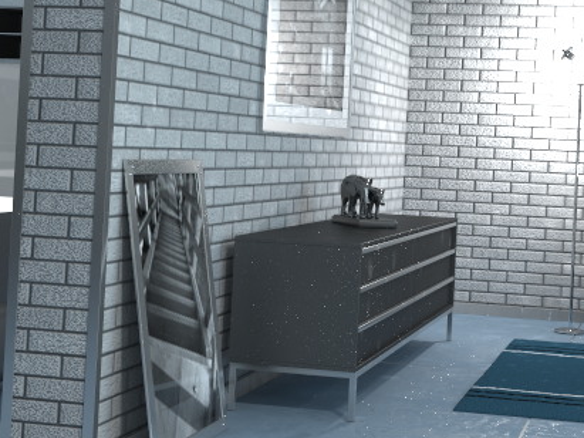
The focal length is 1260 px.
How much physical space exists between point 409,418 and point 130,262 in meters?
1.42

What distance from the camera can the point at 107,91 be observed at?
3.94 meters

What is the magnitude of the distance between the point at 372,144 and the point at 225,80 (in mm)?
2559

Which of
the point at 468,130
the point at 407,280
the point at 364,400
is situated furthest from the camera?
the point at 468,130

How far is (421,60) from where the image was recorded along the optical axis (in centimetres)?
820

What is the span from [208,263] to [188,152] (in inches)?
16.3

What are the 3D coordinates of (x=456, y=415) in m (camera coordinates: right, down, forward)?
(0.66, 0.78, 5.06)

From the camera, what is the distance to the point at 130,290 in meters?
4.20

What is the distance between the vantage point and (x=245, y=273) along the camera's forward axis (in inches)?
196

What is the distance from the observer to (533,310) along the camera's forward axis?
805cm

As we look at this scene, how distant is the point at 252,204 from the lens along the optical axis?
5.33 metres

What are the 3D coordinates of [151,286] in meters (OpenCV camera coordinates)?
(-0.45, 0.22, 4.19)

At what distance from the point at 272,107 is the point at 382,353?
115 cm

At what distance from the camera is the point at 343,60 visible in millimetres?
6537

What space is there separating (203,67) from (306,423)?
4.57 feet

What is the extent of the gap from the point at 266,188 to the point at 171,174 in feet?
3.63

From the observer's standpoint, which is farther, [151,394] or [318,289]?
[318,289]

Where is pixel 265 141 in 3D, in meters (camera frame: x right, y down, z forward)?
(-0.11, -0.33, 5.44)

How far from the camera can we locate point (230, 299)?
515 centimetres

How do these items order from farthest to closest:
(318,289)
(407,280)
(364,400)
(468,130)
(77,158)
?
1. (468,130)
2. (407,280)
3. (364,400)
4. (318,289)
5. (77,158)

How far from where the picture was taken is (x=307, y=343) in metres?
4.92

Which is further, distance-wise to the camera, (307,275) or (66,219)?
(307,275)
